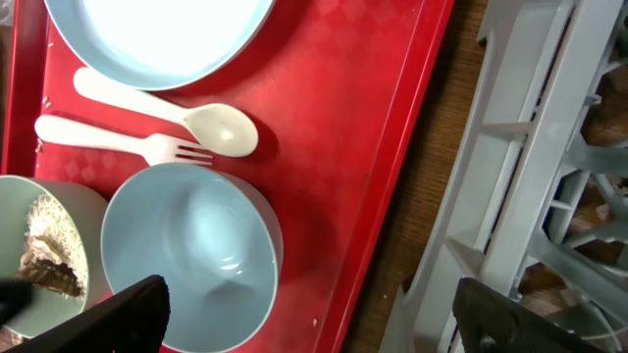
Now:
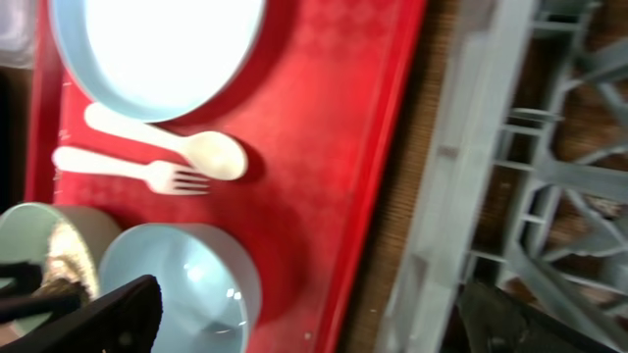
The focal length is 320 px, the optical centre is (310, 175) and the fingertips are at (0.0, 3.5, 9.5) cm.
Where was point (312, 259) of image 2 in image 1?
[326, 241]
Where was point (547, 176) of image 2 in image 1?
[577, 161]
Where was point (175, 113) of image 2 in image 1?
[177, 81]
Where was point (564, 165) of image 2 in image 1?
[599, 149]
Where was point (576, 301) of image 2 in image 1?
[614, 286]
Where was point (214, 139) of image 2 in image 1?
[221, 112]
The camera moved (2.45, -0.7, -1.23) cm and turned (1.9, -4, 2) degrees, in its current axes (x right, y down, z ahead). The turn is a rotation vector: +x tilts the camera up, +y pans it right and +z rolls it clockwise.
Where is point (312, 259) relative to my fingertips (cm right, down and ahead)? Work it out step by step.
In image 1: (326, 241)
Lens distortion: small
Corrected for the turn = (326, 241) rotated by (-1.9, 4, -2) degrees = (351, 252)
Parallax in x = 351 - 312 = 39 px
Pixels from centre = 351 - 310 = 41 px
Depth = (focal length × move right - pixels from centre × move ahead) / parallax = (320 × 2.45 - 41 × (-1.23)) / 39 = (784 - (-50.43)) / 39 = 834.43 / 39 = 21.4 cm
Right of the camera = (x - centre x) × depth / focal length = (312 - 310) × 21.4 / 320 = 0.1 cm
Down from the camera = (y - centre y) × depth / focal length = (259 - 175) × 21.4 / 320 = 5.6 cm
From the fingertips = (right, down, depth) - fingertips = (0.1, 5.6, 21.4) - (0.0, 3.5, 9.5) = (0.1, 2.1, 11.9) cm
Between the fingers? no
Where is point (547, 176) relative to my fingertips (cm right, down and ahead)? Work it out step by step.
In image 1: (577, 161)
Lens distortion: small
Corrected for the turn = (577, 161) rotated by (-1.9, 4, -2) degrees = (616, 161)
Parallax in x = 616 - 547 = 69 px
Pixels from centre = 616 - 310 = 306 px
Depth = (focal length × move right - pixels from centre × move ahead) / parallax = (320 × 2.45 - 306 × (-1.23)) / 69 = (784 - (-376.38)) / 69 = 1160.38 / 69 = 16.8 cm
Right of the camera ≈ 12.6 cm
Down from the camera ≈ 0.0 cm
From the fingertips = (right, down, depth) - fingertips = (12.6, 0.0, 16.8) - (0.0, 3.5, 9.5) = (12.6, -3.5, 7.3) cm
Between the fingers? no
